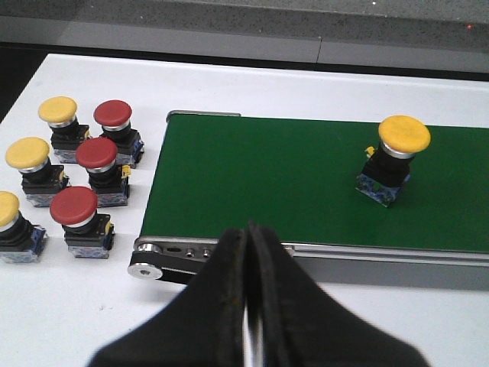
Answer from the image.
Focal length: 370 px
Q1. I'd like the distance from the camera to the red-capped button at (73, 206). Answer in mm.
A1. 316mm, roughly.

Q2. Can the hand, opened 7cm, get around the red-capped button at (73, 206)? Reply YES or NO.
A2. YES.

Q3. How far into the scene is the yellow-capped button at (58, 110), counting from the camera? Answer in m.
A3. The camera is 0.391m from the yellow-capped button at (58, 110).

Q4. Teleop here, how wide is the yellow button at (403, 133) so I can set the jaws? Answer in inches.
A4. 1.5in or so.

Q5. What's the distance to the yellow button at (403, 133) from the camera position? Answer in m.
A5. Maybe 0.293m.

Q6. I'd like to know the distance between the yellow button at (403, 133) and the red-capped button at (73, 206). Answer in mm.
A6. approx 274mm

